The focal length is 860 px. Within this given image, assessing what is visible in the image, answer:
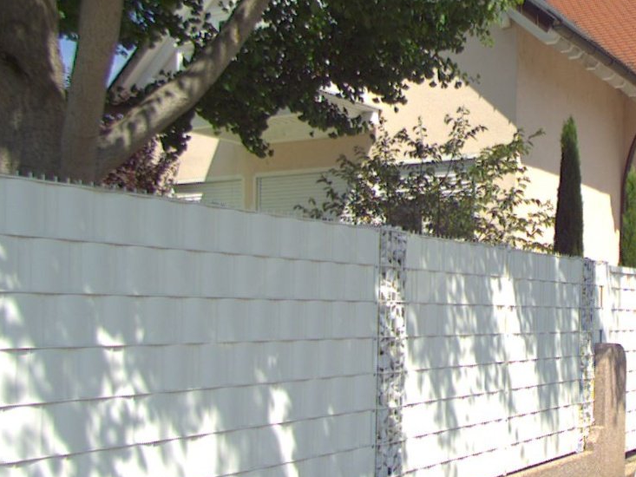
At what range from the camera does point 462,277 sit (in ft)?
18.6

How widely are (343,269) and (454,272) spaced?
1.16 meters

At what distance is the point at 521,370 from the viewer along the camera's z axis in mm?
6318

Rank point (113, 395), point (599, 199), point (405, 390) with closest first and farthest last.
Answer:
point (113, 395), point (405, 390), point (599, 199)

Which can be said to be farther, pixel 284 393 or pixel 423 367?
pixel 423 367

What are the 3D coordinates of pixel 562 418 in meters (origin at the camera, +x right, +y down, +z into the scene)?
(2.00, 1.42, 6.77)

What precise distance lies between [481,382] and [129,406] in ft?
9.27

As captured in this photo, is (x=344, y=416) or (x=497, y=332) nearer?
(x=344, y=416)

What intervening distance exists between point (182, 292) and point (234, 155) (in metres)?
11.3

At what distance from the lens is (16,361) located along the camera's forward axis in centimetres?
339

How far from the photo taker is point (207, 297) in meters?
4.05

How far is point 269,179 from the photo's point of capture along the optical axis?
14694 millimetres

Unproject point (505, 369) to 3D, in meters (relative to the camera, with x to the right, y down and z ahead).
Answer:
(1.37, 0.92, 6.12)

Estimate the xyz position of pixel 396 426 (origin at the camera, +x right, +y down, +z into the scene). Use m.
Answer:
(0.46, 1.07, 5.05)

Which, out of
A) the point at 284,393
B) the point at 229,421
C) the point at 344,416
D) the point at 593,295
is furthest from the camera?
the point at 593,295

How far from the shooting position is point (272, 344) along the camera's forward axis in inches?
171

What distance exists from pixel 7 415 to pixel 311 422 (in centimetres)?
160

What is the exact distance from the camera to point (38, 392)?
11.3 feet

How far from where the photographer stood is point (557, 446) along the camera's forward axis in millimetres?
6719

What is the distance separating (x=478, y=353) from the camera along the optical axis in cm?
579

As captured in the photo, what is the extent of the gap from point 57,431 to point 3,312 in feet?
1.60

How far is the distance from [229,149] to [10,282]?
39.4ft

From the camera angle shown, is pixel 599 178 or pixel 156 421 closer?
pixel 156 421
